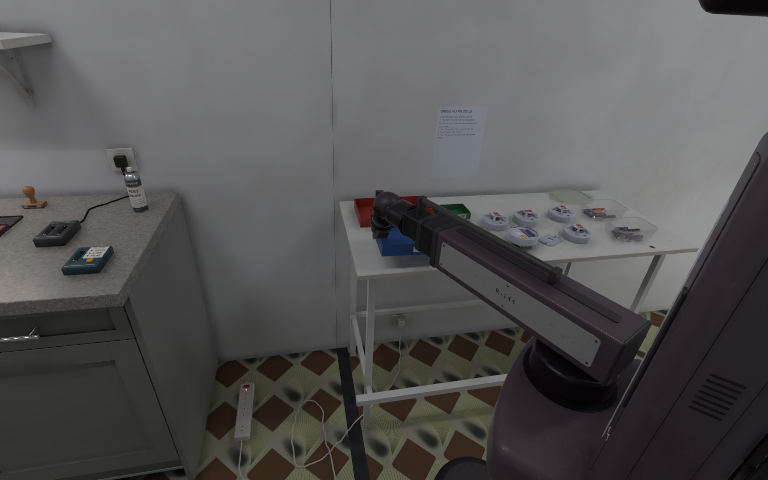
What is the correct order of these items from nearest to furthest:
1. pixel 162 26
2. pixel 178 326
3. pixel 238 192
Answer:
pixel 162 26
pixel 178 326
pixel 238 192

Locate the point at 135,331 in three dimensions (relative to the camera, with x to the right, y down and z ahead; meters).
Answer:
(-0.678, 0.249, 1.073)

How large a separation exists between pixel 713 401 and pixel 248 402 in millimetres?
1701

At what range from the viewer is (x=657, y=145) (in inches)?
71.92

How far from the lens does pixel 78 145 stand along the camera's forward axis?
4.387 feet

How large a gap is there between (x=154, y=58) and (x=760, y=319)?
60.78 inches

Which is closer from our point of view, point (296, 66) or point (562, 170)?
point (296, 66)

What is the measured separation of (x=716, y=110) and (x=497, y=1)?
1.22 m

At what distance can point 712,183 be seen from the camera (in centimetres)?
201.6

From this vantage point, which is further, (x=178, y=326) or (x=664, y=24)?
(x=664, y=24)

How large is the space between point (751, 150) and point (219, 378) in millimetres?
2830

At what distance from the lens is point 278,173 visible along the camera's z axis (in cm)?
152.7

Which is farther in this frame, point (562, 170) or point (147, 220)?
point (562, 170)

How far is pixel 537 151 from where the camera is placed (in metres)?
1.71

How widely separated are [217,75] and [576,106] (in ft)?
4.59

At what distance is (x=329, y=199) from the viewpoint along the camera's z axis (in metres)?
1.63

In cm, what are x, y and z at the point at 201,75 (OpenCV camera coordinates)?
(-60.6, -54.6, 130.7)

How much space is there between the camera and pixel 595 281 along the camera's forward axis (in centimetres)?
220.8

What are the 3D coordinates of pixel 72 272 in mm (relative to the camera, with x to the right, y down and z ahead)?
(-797, 83, 1007)

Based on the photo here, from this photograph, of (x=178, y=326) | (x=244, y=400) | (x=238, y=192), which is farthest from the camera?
(x=244, y=400)

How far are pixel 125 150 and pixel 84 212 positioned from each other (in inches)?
9.73

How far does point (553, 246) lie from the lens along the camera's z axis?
138.2 cm

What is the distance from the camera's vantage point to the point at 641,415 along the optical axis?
44.7 cm
